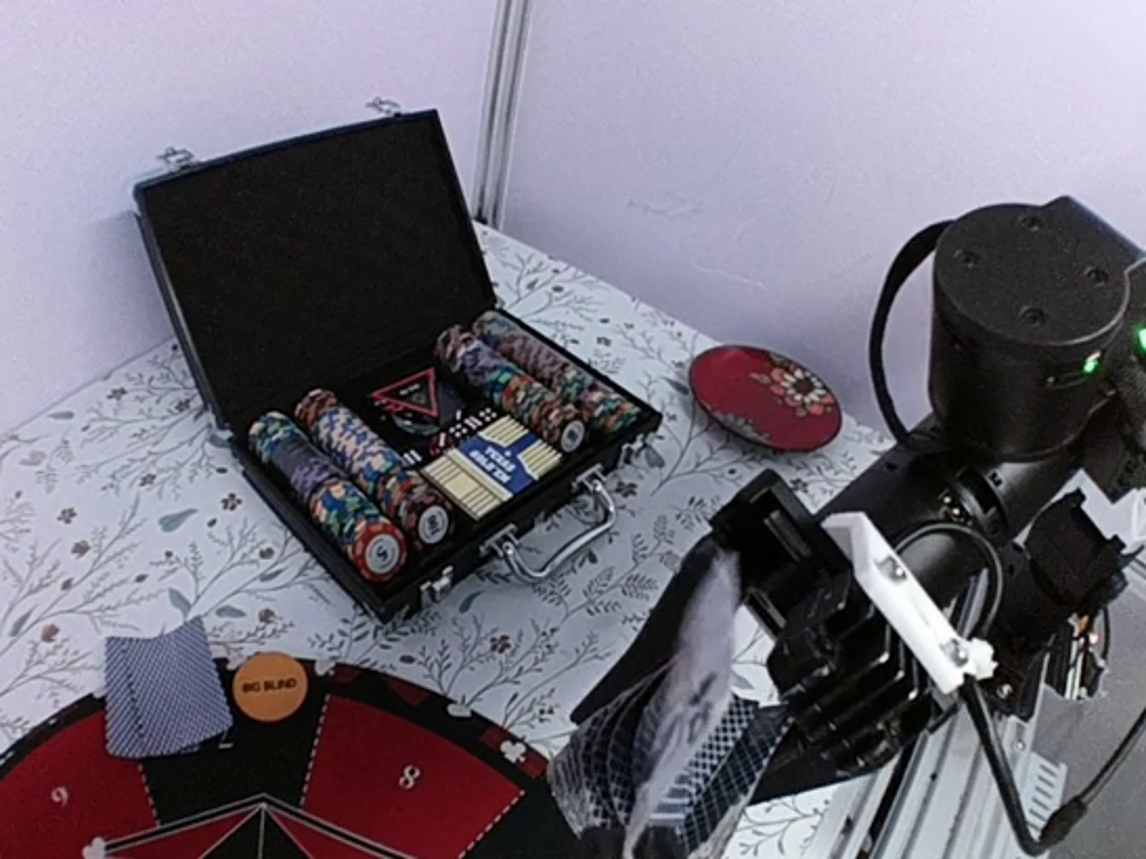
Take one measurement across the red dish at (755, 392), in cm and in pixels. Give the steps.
Actual size: about 15.9 cm
Edge pixels: (691, 365), (839, 430)
Apparent size = sqrt((839 - 691)^2 + (430 - 365)^2) = 162 px
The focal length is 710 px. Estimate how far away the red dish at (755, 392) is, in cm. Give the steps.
Depth = focal length * actual size / apparent size = 710 * 15.9 / 162 = 69.7 cm
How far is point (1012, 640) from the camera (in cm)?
47.1
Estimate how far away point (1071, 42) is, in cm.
45.5
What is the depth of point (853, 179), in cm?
64.8
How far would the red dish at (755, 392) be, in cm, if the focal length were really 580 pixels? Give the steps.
Depth = focal length * actual size / apparent size = 580 * 15.9 / 162 = 56.9 cm
